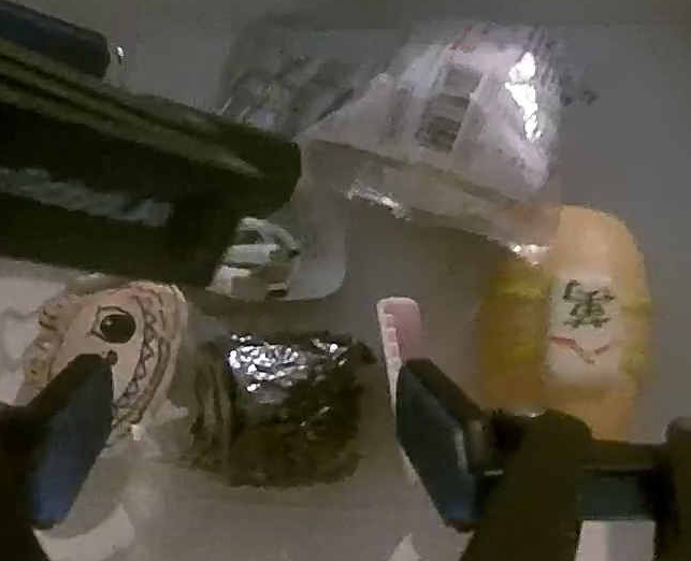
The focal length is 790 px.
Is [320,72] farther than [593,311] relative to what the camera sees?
Yes

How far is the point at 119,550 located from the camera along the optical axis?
0.734 feet

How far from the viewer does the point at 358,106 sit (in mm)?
225

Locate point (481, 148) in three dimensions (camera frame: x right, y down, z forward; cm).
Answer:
(3.7, -3.4, 21.0)

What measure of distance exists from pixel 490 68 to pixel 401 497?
0.12 metres

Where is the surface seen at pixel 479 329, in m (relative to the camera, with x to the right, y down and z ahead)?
(0.037, 0.014, 0.219)

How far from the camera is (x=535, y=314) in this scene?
0.20 m

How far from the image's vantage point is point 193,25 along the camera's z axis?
0.30 metres

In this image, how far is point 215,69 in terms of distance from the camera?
295 millimetres

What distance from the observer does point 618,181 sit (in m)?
0.26

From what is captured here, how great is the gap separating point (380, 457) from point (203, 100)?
14.6 cm

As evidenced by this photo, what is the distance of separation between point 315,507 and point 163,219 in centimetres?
14.4

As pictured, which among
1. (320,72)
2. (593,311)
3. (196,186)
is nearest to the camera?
(196,186)

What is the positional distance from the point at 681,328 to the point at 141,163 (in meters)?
0.20

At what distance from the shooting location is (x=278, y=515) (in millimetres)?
226

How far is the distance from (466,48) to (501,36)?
14 millimetres

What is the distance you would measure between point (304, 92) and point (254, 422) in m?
0.12

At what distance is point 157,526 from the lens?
22.7cm

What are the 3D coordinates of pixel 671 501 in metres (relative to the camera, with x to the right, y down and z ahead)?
(0.035, 0.024, 0.078)

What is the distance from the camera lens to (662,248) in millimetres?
252

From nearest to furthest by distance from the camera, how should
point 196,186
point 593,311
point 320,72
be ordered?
point 196,186
point 593,311
point 320,72
